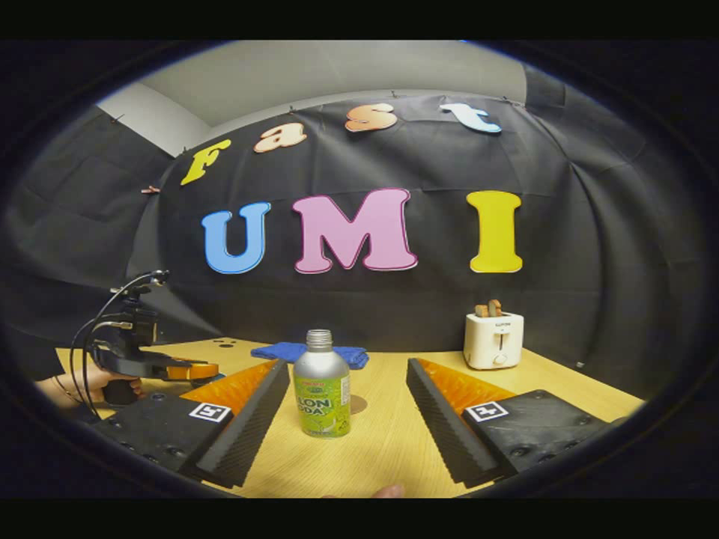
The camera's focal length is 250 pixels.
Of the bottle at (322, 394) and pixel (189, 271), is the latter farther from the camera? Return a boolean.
True

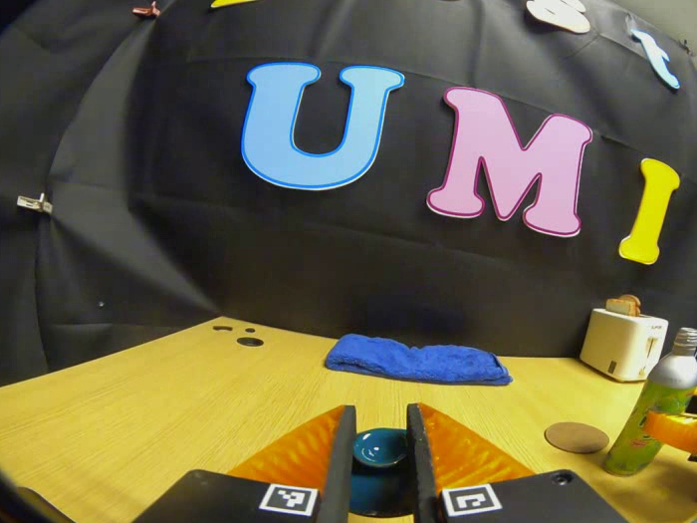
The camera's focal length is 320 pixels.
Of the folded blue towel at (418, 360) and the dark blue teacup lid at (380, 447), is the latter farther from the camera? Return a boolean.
False

